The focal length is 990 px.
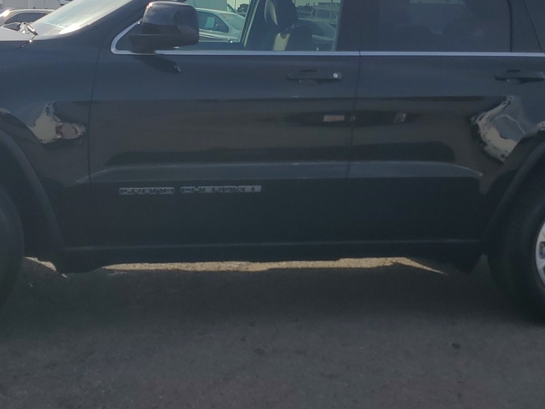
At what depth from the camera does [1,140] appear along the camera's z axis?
13.3 feet

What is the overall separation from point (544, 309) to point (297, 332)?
1204mm

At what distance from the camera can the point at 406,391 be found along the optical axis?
13.0 ft

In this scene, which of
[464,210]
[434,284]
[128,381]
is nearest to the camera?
[128,381]

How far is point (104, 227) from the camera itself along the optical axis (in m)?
4.25

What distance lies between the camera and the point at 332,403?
12.5 feet

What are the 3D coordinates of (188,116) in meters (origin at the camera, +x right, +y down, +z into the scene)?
(-0.36, -0.38, 4.24)

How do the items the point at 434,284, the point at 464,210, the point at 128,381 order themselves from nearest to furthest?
the point at 128,381 → the point at 464,210 → the point at 434,284

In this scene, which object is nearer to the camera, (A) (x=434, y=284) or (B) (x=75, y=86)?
(B) (x=75, y=86)

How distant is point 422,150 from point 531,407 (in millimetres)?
1274

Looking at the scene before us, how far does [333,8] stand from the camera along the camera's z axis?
458 centimetres

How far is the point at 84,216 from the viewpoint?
13.8 feet

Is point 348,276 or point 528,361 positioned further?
point 348,276

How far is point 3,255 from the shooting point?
4.12 meters

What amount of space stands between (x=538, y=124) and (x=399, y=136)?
699 mm

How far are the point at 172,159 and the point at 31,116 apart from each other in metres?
0.62

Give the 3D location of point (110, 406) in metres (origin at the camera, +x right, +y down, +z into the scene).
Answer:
(-0.60, 0.74, 3.67)

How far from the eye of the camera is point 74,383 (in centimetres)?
387

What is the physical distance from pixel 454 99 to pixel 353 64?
501 mm

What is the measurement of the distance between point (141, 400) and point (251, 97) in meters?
1.39

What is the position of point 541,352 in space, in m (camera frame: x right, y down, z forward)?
(1.22, 0.67, 4.56)

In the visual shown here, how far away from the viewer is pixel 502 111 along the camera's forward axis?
15.2 feet
